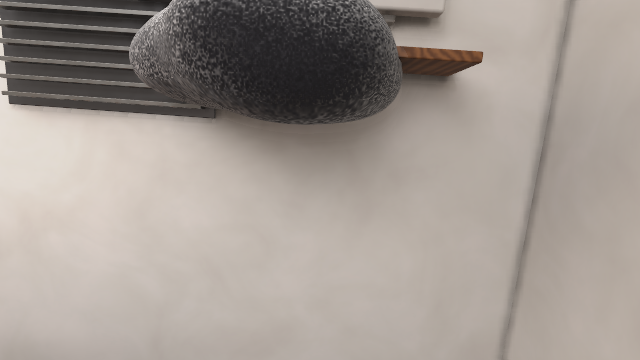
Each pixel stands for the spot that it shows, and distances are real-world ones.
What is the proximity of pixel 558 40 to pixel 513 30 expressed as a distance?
15.5 centimetres

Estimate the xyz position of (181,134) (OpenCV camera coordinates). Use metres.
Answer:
(-0.504, -0.166, 1.147)

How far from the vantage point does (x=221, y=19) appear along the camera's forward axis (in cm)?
66.5

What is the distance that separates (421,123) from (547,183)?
47.2cm

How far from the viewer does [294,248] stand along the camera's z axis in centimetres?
121.0

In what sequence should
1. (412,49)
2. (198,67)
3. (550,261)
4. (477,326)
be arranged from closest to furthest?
1. (198,67)
2. (412,49)
3. (550,261)
4. (477,326)

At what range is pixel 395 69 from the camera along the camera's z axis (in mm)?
829

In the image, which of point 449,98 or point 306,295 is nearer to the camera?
point 449,98

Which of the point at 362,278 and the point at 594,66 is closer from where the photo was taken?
the point at 594,66

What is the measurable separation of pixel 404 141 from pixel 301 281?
66.2cm

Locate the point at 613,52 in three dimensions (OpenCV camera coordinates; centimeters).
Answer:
(80.3, -34.9, 86.1)

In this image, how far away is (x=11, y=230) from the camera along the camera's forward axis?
123.0cm

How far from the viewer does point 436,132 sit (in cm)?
112.0

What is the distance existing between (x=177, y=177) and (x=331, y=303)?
0.765 meters

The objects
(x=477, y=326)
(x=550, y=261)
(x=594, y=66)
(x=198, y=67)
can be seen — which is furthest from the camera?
(x=477, y=326)

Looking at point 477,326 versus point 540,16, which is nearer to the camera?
point 540,16

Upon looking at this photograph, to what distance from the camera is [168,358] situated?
130.9 centimetres

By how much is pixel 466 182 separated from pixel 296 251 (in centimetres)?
68.2

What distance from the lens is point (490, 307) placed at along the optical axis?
1229mm

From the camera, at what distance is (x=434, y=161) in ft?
3.733

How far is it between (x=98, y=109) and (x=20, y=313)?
3.035ft

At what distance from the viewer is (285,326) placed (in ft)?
4.161

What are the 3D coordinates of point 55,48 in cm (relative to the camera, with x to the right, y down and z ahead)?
(-92.2, -45.8, 109.8)
